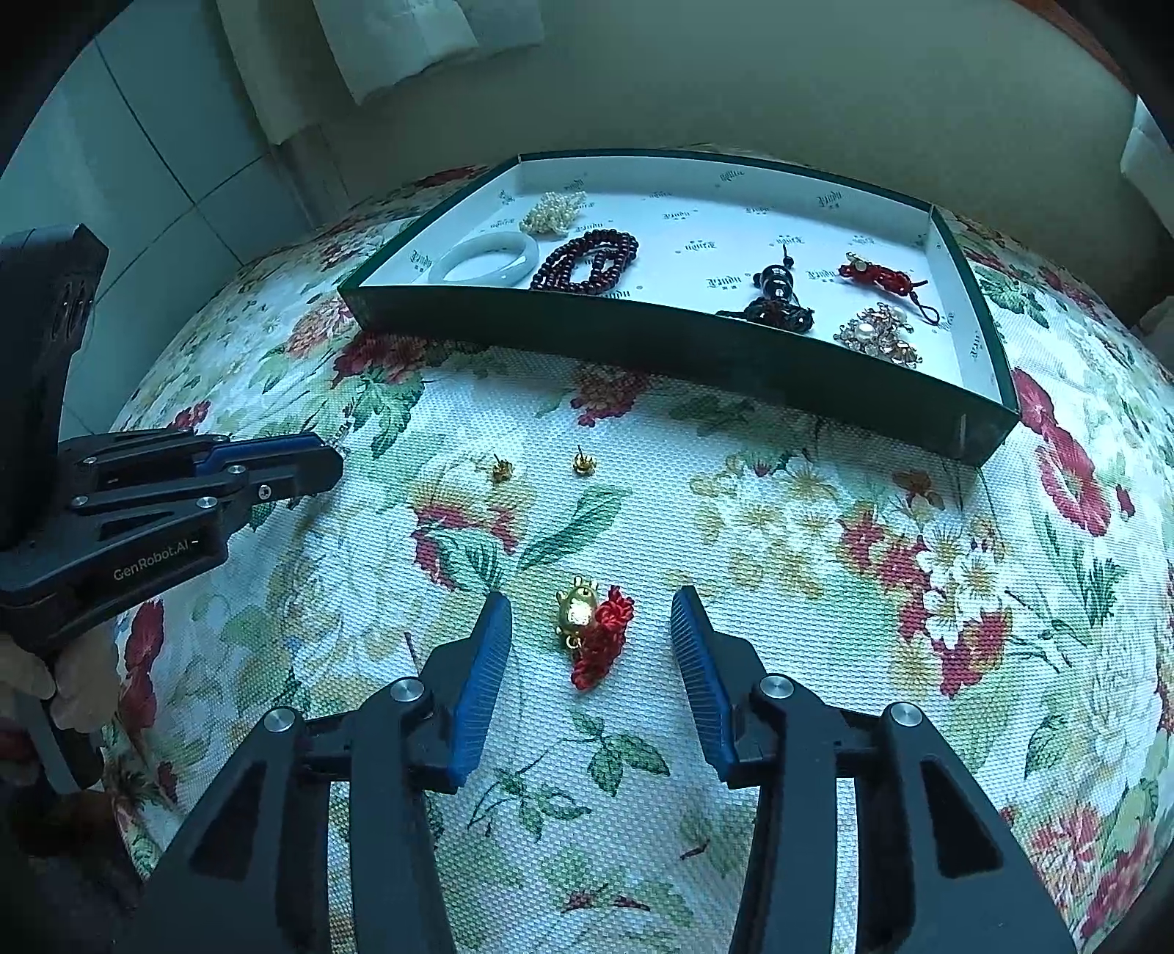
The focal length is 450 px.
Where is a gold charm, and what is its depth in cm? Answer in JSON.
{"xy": [577, 607], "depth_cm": 12.3}
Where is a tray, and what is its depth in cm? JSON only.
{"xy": [706, 216], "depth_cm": 25.6}
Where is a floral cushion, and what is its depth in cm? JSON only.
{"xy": [850, 574], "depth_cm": 12.6}
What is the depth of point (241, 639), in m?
0.14
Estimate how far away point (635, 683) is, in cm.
12.0
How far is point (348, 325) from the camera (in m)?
0.25
